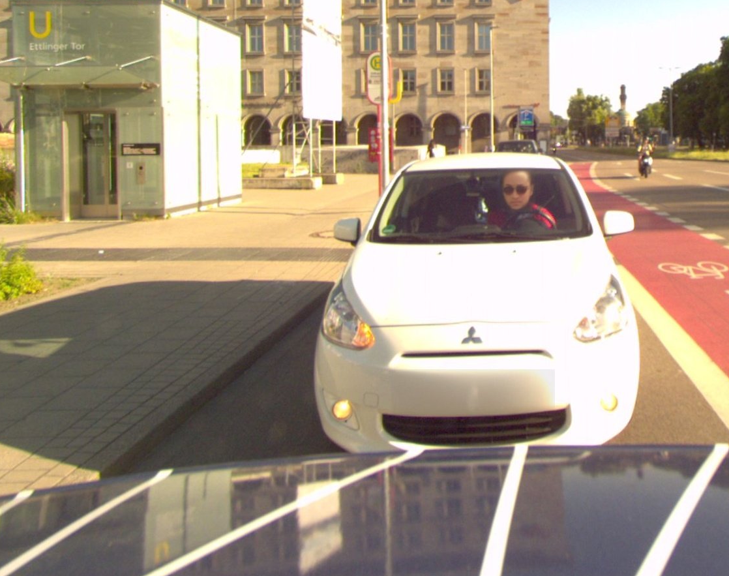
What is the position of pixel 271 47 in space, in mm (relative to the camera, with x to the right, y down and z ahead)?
(-8505, -22284, 56238)

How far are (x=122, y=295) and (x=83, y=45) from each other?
7.20 metres

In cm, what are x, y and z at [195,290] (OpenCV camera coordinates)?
(-172, -4, 742)

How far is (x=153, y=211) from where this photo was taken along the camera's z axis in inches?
503

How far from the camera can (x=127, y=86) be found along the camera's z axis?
39.5 ft

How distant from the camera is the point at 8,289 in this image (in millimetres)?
6895

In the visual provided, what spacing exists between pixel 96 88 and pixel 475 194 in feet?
34.7

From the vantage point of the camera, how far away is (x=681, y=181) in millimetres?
19208

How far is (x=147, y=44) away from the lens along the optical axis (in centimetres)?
1196

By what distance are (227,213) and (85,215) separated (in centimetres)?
253

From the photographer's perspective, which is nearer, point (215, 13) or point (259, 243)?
point (259, 243)

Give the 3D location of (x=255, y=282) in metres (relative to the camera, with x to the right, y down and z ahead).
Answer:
(-1.14, -0.12, 7.60)

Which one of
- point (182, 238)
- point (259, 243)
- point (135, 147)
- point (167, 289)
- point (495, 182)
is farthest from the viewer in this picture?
point (135, 147)

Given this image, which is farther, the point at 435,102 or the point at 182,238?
the point at 435,102

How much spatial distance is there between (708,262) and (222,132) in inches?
442

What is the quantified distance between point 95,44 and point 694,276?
37.8ft

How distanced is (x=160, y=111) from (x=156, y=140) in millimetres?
562

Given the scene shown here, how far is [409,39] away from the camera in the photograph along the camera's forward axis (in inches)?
2296

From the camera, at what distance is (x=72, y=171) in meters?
13.3

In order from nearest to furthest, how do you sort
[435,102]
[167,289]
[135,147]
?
[167,289] → [135,147] → [435,102]

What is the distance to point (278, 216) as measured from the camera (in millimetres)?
13863

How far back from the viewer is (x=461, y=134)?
57.2 metres

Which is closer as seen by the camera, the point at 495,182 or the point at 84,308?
the point at 495,182
